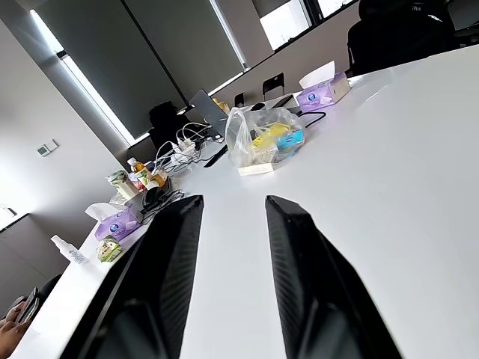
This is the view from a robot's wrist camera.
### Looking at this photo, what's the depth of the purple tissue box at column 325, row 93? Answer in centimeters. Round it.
around 67 cm

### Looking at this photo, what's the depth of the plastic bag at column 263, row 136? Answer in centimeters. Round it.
around 56 cm

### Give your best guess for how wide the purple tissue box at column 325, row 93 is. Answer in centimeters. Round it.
around 7 cm

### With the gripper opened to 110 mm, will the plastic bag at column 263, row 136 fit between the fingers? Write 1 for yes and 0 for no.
0

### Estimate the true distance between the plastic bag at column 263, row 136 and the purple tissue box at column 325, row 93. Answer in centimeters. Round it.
around 27 cm

